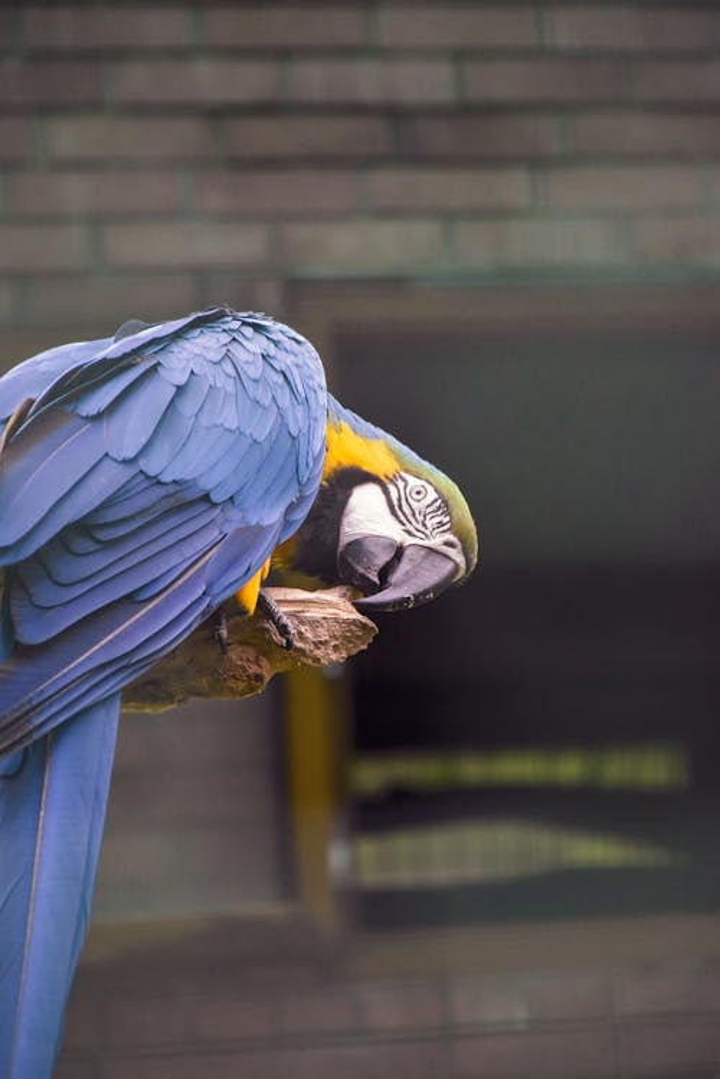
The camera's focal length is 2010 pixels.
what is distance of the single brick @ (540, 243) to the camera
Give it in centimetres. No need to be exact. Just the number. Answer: 235
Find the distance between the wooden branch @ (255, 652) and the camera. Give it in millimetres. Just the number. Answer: 1492
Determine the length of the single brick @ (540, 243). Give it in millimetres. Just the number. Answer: 200
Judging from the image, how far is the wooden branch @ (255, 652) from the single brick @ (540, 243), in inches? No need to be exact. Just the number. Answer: 39
